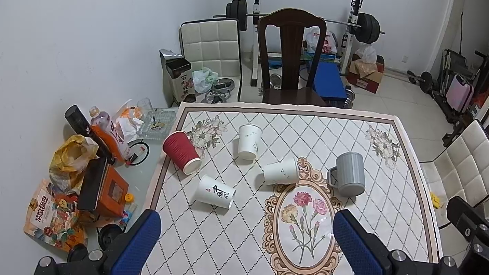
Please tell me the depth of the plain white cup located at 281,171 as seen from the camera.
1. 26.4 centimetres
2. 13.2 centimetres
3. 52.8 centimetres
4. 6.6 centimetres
3

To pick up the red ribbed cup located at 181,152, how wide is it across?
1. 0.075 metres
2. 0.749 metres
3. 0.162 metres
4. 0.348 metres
1

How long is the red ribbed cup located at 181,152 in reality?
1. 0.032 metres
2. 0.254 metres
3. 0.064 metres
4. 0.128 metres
4

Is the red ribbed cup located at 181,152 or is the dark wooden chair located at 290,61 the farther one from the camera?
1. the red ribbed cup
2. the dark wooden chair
2

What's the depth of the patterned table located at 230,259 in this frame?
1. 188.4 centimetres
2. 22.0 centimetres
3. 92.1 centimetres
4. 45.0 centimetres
4

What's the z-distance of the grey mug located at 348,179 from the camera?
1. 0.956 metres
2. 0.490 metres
2

